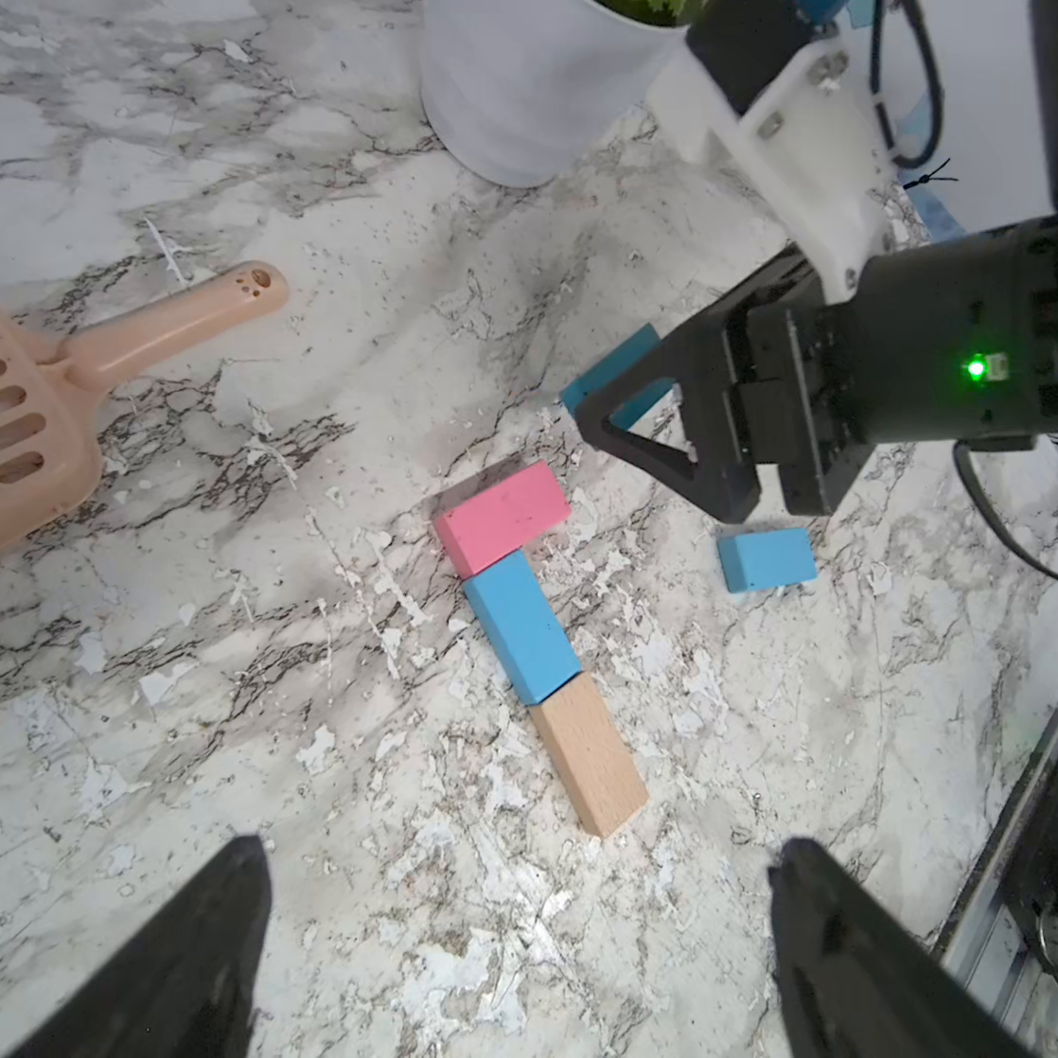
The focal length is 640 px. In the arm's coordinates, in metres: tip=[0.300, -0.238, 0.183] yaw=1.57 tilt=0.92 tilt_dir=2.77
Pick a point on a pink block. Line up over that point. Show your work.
Pink block: at (485, 527)
Spot straight below the gripper: (322, 802)
Offset right in the picture ≈ 0.057 m
Offset up in the picture ≈ 0.104 m
Picture right, in the arm's axes = (cos(yaw), sin(yaw)) = (cos(1.57), sin(1.57)) = (0.001, 1.000)
Picture up, in the arm's axes = (-sin(yaw), cos(yaw)) = (-1.000, 0.001)
Move = offset right · picture right + offset up · picture up = 0.057 · (0.001, 1.000) + 0.104 · (-1.000, 0.001) = (-0.104, 0.057) m
Target = tip + move = (0.300, -0.238) + (-0.104, 0.057) = (0.196, -0.181) m
Length of the move = √((-0.104)² + 0.057²) = 0.119 m
Lined up before moving (within 0.02 m)? 0.119 ≥ 0.02, so no
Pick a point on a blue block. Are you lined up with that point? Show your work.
Blue block: at (504, 594)
Spot straight below the gripper: (322, 802)
Offset right in the picture ≈ 0.067 m
Offset up in the picture ≈ 0.076 m
Picture right, in the arm's axes = (cos(yaw), sin(yaw)) = (cos(1.57), sin(1.57)) = (0.001, 1.000)
Picture up, in the arm's axes = (-sin(yaw), cos(yaw)) = (-1.000, 0.001)
Move = offset right · picture right + offset up · picture up = 0.067 · (0.001, 1.000) + 0.076 · (-1.000, 0.001) = (-0.076, 0.067) m
Target = tip + move = (0.300, -0.238) + (-0.076, 0.067) = (0.224, -0.171) m
Length of the move = √((-0.076)² + 0.067²) = 0.101 m
Lined up (within 0.02 m)? 0.101 ≥ 0.02, so no
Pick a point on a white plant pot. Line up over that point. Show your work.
White plant pot: at (537, 66)
Spot straight below the gripper: (322, 802)
Offset right in the picture ≈ 0.049 m
Offset up in the picture ≈ 0.281 m
Picture right, in the arm's axes = (cos(yaw), sin(yaw)) = (cos(1.57), sin(1.57)) = (0.001, 1.000)
Picture up, in the arm's axes = (-sin(yaw), cos(yaw)) = (-1.000, 0.001)
Move = offset right · picture right + offset up · picture up = 0.049 · (0.001, 1.000) + 0.281 · (-1.000, 0.001) = (-0.281, 0.049) m
Target = tip + move = (0.300, -0.238) + (-0.281, 0.049) = (0.019, -0.189) m
Length of the move = √((-0.281)² + 0.049²) = 0.285 m
Lined up before moving (within 0.02 m)? 0.285 ≥ 0.02, so no
